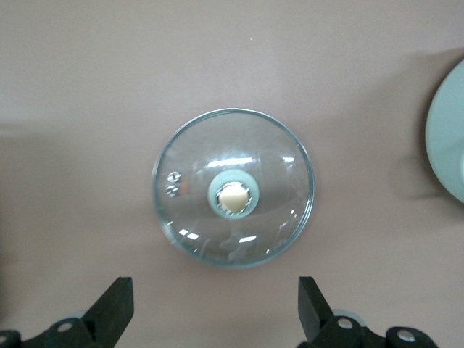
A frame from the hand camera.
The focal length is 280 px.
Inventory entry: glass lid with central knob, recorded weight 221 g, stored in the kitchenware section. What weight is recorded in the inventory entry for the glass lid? 221 g
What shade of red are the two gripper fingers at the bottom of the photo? They are black, not red.
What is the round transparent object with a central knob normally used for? Covering a pot or pan
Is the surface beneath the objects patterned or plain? Plain
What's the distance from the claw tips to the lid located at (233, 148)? 10.7 inches
